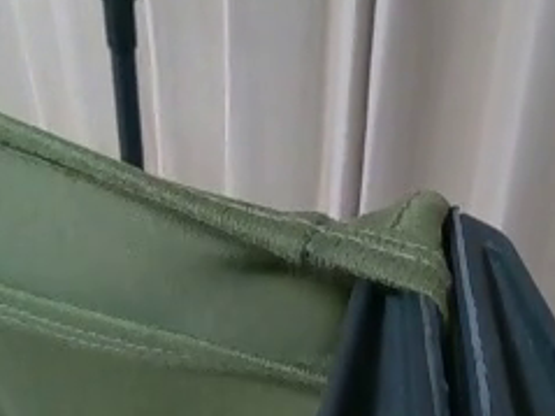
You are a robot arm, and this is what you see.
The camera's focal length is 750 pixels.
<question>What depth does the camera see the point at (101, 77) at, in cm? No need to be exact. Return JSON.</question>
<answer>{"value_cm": 113}</answer>
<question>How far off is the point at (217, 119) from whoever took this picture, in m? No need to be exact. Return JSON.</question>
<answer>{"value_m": 1.04}</answer>
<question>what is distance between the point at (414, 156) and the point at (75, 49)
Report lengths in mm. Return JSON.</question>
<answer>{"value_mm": 549}</answer>
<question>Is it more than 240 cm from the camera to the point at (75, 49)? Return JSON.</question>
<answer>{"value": false}</answer>
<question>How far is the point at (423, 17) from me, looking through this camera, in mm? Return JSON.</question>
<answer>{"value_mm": 724}</answer>
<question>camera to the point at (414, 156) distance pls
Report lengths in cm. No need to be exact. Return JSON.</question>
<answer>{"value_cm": 81}</answer>
